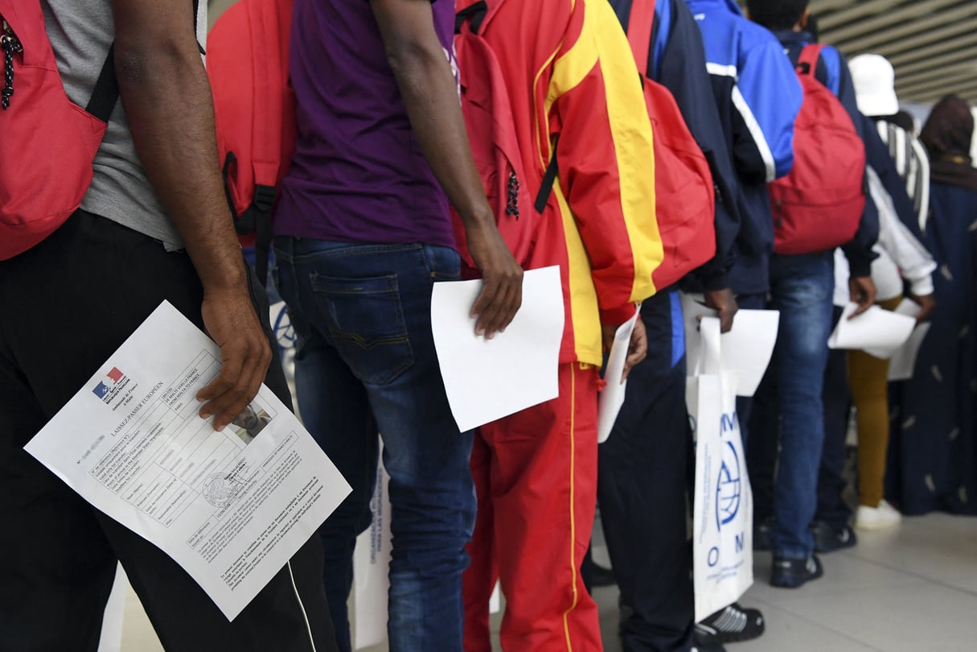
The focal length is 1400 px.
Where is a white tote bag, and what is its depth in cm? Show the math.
Pixel: (718, 482)
Endpoints: (709, 318), (724, 605)
Span in the image = √((724 - 709)² + (605 - 318)²) = 287 px
Actual span ≈ 59.3 cm
Depth = focal length · actual span / span in the image = 1400 · 59.3 / 287 = 289.3 cm
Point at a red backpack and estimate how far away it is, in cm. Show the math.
Pixel: (818, 172)
Endpoints: (814, 250), (823, 47)
Span in the image = √((823 - 814)² + (250 - 47)²) = 203 px
Actual span ≈ 47.0 cm
Depth = focal length · actual span / span in the image = 1400 · 47.0 / 203 = 324.1 cm
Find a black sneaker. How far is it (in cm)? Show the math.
Pixel: (730, 625)
Endpoints: (695, 633), (762, 619)
Span in the image = √((762 - 695)² + (633 - 619)²) = 68 px
Actual span ≈ 14.9 cm
Depth = focal length · actual span / span in the image = 1400 · 14.9 / 68 = 306.8 cm
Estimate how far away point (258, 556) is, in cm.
199.8
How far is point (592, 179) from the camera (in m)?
2.53
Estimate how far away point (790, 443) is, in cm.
343.1
